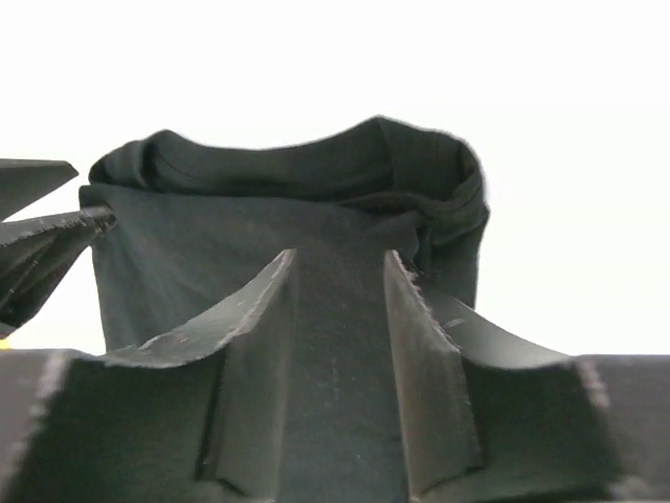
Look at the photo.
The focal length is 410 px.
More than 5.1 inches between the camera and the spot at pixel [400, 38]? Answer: yes
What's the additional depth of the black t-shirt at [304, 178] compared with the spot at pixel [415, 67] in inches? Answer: 1.8 inches
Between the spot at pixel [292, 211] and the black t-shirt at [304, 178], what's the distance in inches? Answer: 0.7 inches
